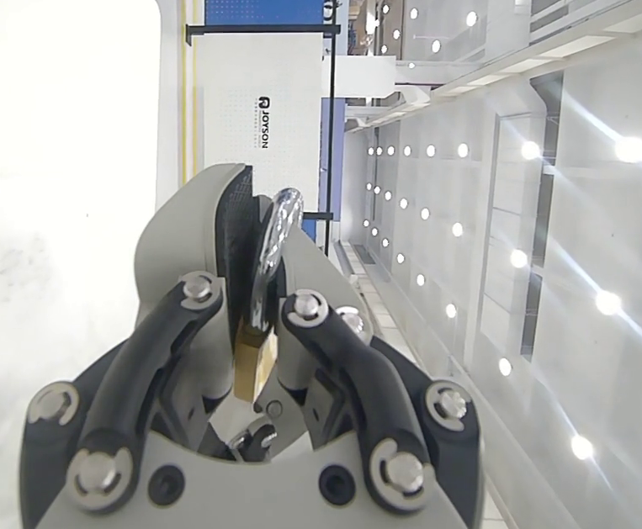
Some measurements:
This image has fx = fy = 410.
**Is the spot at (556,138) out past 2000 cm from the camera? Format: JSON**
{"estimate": false}

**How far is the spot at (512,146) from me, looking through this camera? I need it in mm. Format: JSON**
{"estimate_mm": 7946}

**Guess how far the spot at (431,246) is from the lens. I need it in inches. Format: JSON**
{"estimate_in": 392}

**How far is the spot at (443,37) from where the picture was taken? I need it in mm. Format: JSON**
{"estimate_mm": 8913}

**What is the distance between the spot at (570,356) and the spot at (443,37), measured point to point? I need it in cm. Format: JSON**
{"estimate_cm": 691}

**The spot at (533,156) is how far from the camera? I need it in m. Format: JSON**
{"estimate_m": 7.53}

